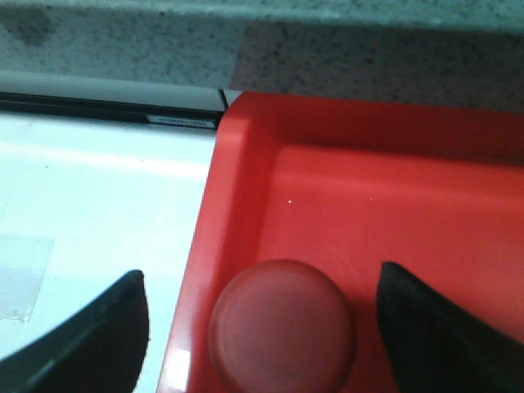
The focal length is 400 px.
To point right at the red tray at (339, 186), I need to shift 0.035 m right and 0.002 m up.
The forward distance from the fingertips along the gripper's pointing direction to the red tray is 0.086 m.
